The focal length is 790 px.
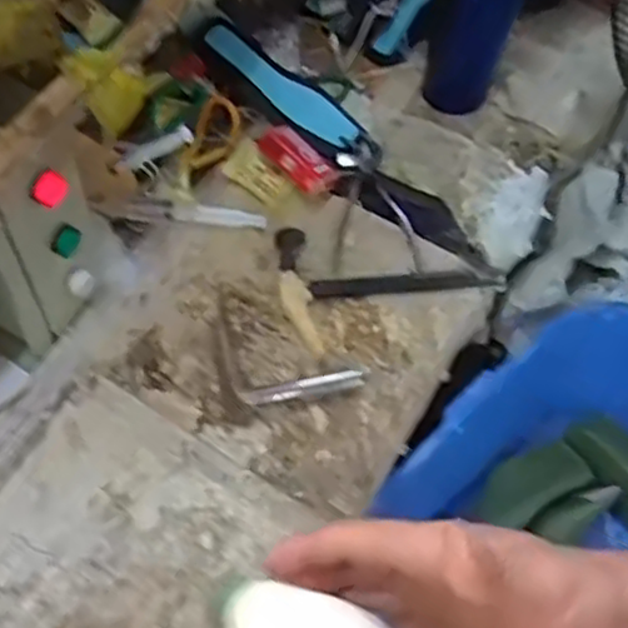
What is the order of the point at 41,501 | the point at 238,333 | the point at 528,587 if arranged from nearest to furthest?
the point at 528,587
the point at 41,501
the point at 238,333

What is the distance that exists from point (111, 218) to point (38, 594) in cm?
36.7

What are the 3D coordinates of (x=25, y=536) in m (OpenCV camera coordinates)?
(-0.252, 0.194, 0.682)

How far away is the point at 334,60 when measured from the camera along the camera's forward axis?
3.155 feet

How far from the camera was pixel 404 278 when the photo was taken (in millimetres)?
830

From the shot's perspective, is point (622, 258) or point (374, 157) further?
point (622, 258)

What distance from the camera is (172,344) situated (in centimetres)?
78.4

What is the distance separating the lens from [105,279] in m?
0.802

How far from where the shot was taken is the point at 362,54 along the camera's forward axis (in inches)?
38.02

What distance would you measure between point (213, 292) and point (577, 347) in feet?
1.523

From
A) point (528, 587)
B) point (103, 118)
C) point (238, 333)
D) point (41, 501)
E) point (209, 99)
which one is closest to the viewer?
point (528, 587)

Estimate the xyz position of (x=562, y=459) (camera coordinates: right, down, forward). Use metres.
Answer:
(0.300, 0.176, 0.994)

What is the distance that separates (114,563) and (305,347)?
0.270 metres

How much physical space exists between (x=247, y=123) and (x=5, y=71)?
0.360 metres

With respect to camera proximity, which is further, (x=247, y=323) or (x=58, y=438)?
(x=247, y=323)

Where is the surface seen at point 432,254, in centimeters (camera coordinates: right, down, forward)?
(12.5, -6.3, 85.2)

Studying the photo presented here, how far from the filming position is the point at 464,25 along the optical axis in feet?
2.910

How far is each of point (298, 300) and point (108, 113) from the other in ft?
0.915

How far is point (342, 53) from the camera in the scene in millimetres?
970

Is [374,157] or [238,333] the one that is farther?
[374,157]

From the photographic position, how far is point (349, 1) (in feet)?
3.141

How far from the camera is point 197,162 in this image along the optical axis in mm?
876

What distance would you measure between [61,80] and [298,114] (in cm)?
38.2
